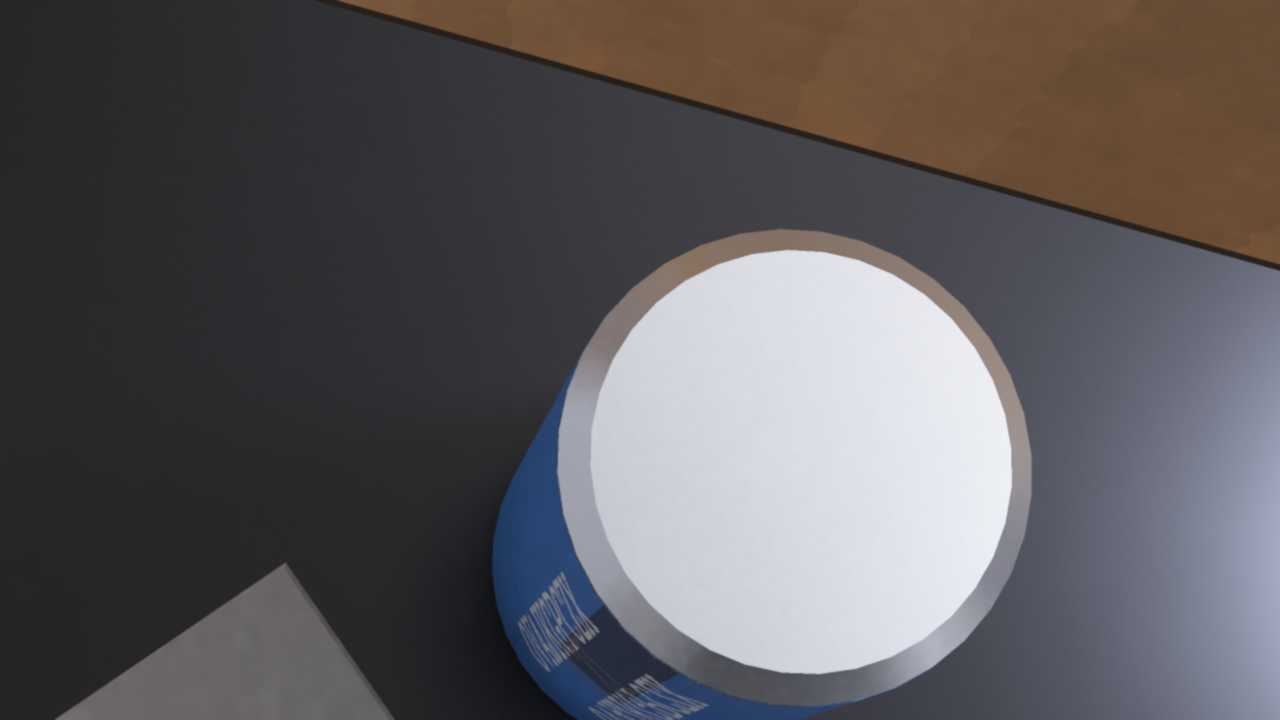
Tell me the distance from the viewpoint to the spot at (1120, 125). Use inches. 44.1 in, roughly.
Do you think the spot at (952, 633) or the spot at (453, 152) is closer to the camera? The spot at (952, 633) is in front.
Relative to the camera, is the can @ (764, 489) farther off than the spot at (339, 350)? No
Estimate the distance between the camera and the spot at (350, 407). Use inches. I'd say 18.0 in.
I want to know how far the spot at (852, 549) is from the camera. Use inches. Looks like 13.4 in.
